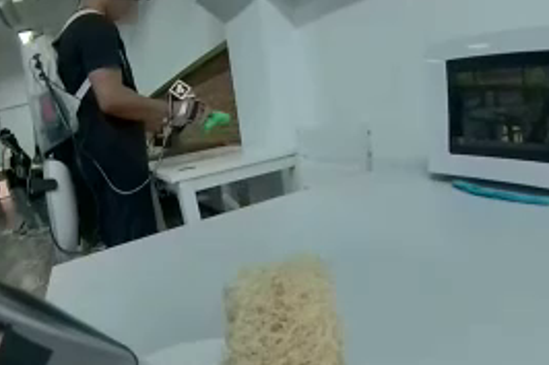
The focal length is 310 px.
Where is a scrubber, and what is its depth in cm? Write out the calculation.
Position in the image: (281, 355)
Opposite edges: (223, 363), (343, 363)
Size in the image = 343 - 223 = 120 px
Real size: about 4.1 cm
Distance from the camera = focal length * real size / size in the image = 310 * 4.1 / 120 = 10.6 cm
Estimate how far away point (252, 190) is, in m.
1.769
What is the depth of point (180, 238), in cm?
43.6
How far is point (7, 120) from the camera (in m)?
4.314
